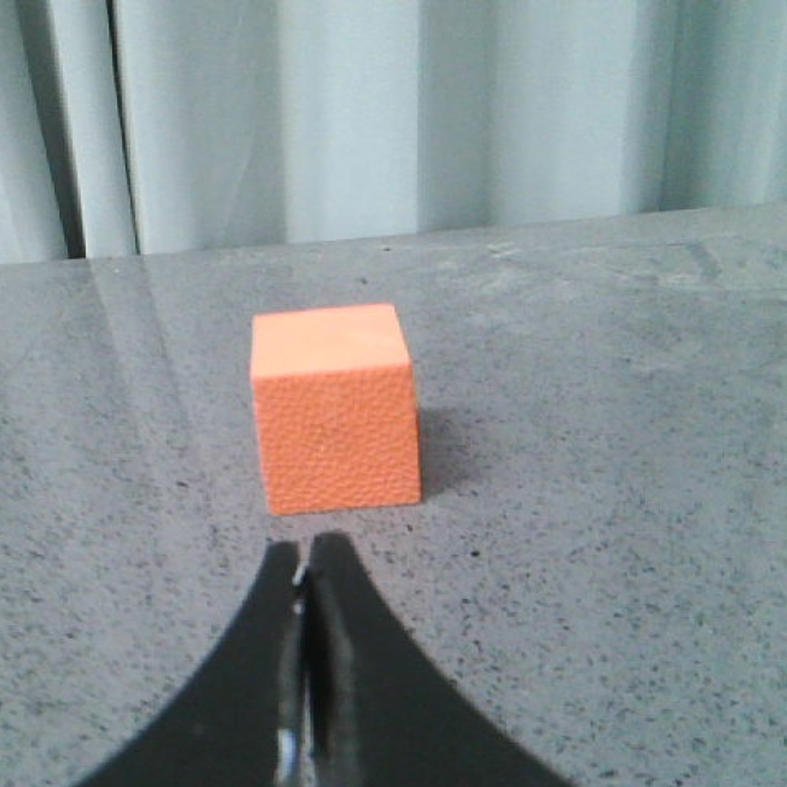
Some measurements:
What is the fingertip distance to the orange cube near (x=335, y=408)? No need to be exact.
7 inches from the fingertips.
